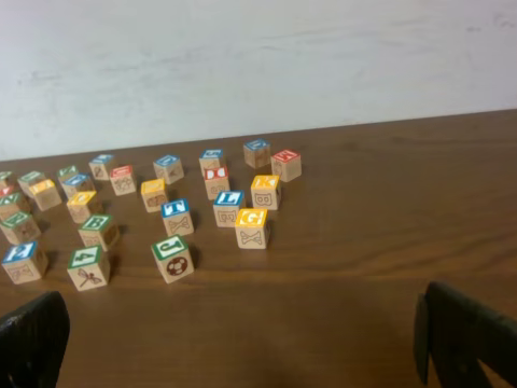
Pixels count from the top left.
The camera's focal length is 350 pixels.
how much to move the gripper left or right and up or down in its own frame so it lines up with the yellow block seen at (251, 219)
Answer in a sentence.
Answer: To line the gripper up with the yellow block seen at (251, 219) in its own frame, it should move 13 millimeters right and 100 millimeters down.
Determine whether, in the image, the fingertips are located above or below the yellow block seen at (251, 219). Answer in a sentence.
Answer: The fingertips appear below the yellow block seen at (251, 219) in the image.
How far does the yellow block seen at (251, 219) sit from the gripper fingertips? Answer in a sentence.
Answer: The gap from the gripper tips to the yellow block seen at (251, 219) is around 258 millimeters.
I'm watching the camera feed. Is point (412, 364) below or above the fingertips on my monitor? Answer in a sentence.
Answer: In the image, point (412, 364) is below the fingertips.
